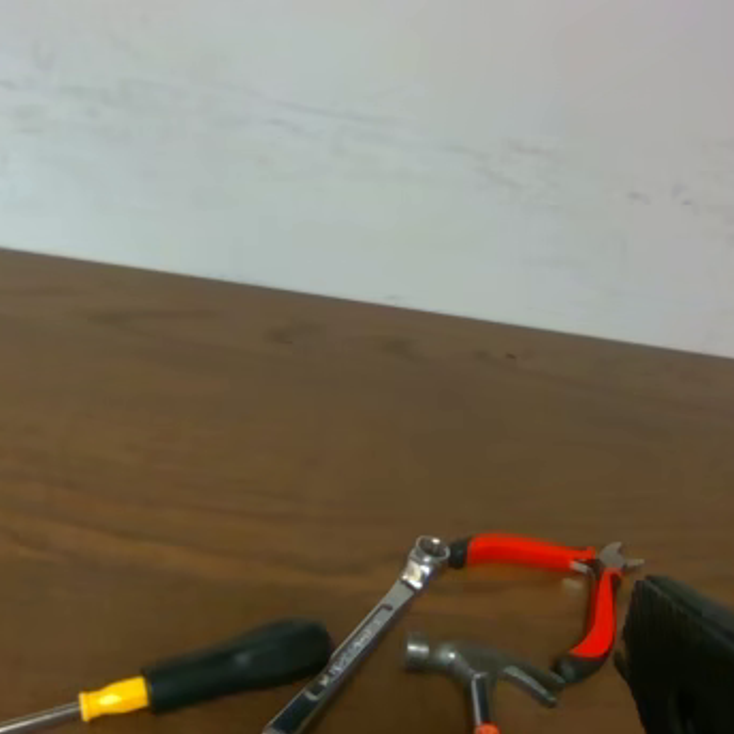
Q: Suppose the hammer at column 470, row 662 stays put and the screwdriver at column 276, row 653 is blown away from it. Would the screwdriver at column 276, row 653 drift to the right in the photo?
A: No.
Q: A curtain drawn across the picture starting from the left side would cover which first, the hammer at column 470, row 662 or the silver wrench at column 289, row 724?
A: The silver wrench.
